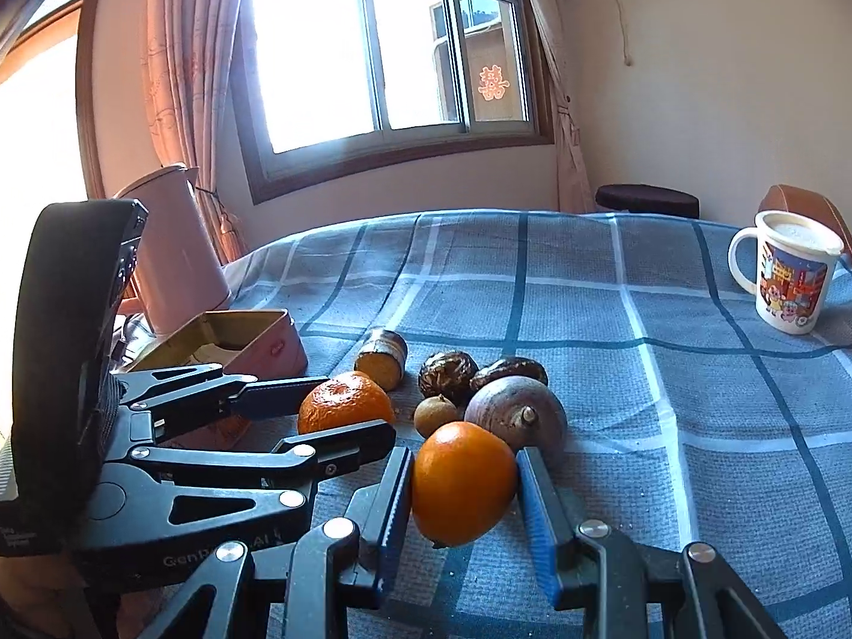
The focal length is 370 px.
[request] How wide is the smooth round orange near (465,472), for grasping purposes?
Options: 1.2 inches | 0.6 inches
[reply] 1.2 inches
[request] Which of the pink tin box near (259,342) and the smooth round orange near (465,472) is the camera farther from?
Options: the pink tin box | the smooth round orange
[reply] the pink tin box
[request] Could you estimate how far the pink kettle near (179,277) is from the camera?
Options: 30.9 inches | 14.6 inches | 65.4 inches
[reply] 14.6 inches
